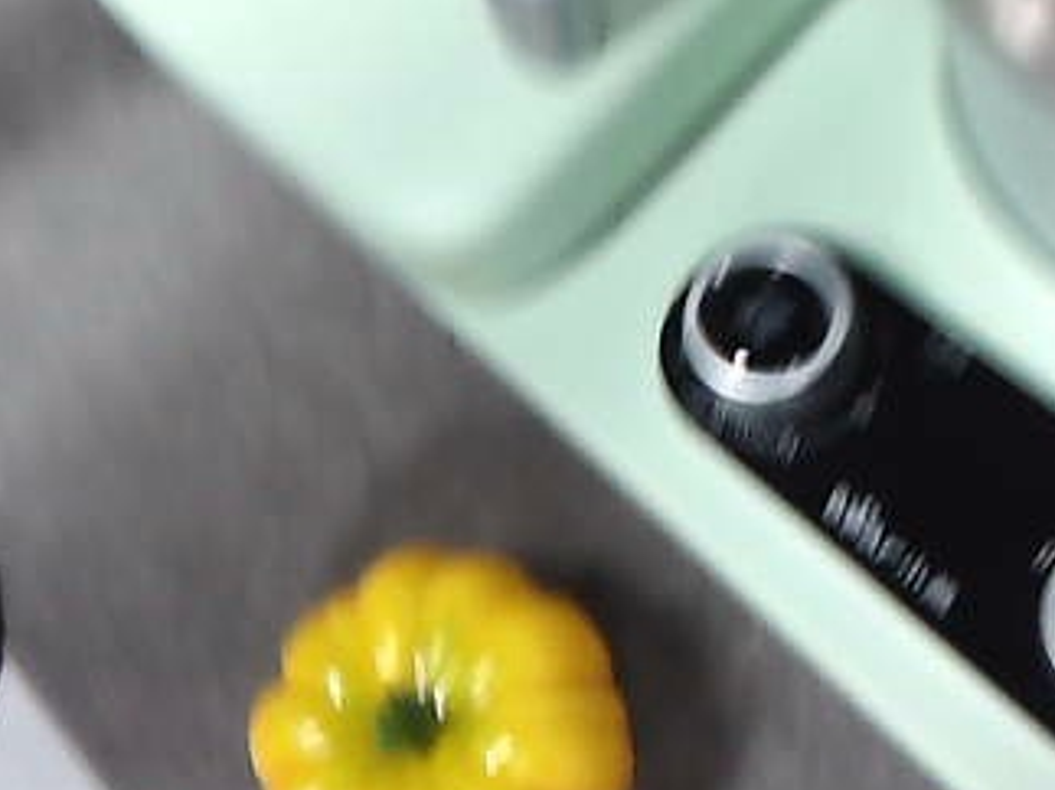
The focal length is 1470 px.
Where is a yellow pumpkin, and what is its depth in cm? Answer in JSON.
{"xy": [445, 762], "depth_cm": 29.3}
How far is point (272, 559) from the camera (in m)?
0.38
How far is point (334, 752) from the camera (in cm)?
30.0
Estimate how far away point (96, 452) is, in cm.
41.2
